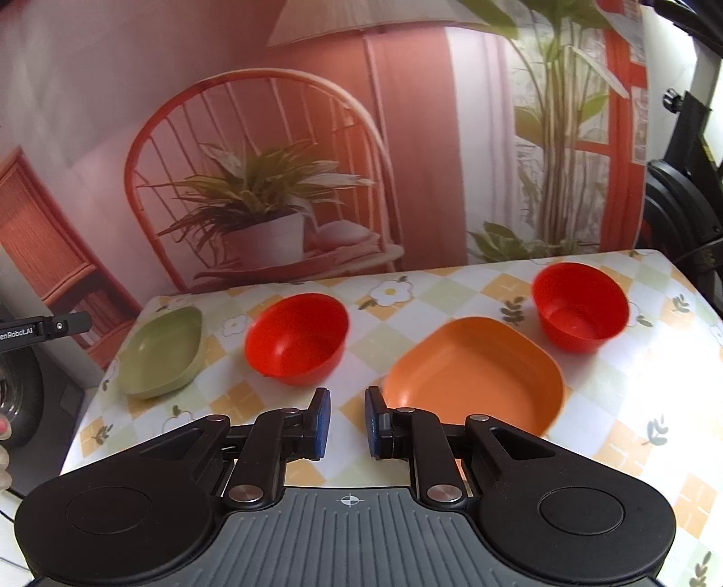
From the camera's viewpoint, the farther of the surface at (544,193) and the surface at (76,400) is the surface at (76,400).
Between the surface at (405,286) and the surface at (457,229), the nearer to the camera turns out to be the surface at (405,286).
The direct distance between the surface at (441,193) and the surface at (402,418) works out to 475 millimeters.
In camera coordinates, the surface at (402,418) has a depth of 98 millimeters.
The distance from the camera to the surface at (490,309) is 377 millimeters.
